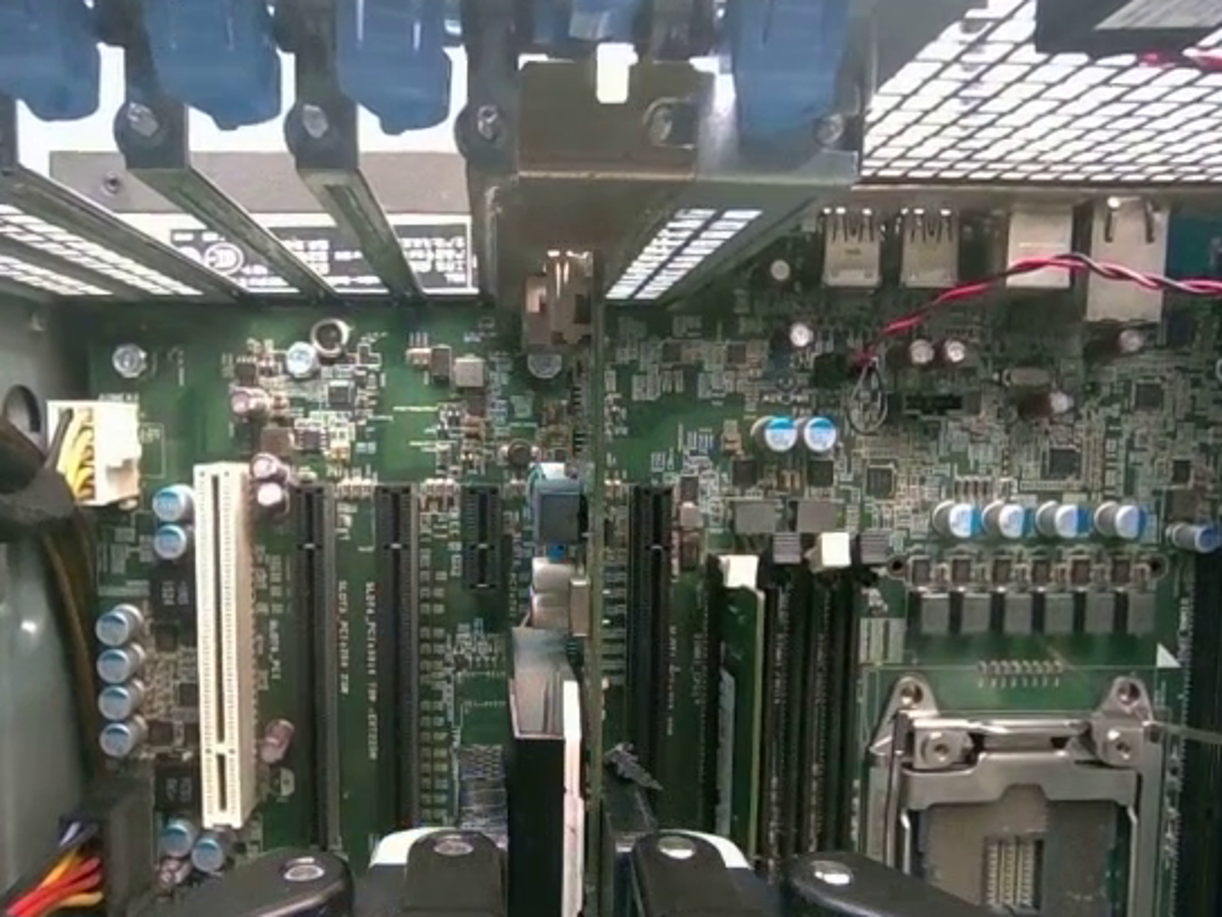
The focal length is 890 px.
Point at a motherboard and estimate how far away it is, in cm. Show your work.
Position in the image: (861, 603)
Edge pixels: (101, 656), (1191, 591)
Span in pixels = sqrt((1191 - 101)**2 + (656 - 591)**2) = 1092 px
True span ~ 27.1 cm
Depth = focal length * true span / span in pixels = 890 * 27.1 / 1092 = 22.1 cm
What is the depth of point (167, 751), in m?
0.218
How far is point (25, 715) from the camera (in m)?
0.198
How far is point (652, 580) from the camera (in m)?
0.215
